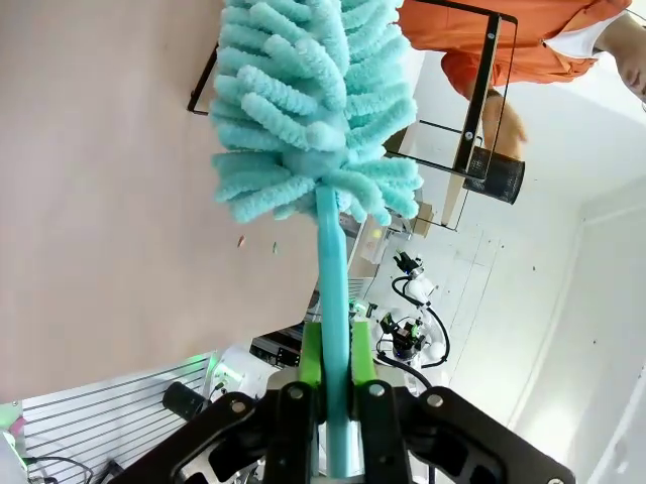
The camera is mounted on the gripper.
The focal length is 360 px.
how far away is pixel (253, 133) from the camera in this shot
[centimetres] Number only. 12.6
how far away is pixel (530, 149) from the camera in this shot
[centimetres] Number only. 283.6
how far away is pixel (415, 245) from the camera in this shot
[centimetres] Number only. 388.4
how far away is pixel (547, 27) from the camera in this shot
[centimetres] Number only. 52.3
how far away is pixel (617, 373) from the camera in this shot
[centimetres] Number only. 181.3
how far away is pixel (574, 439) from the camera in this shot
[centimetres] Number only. 199.7
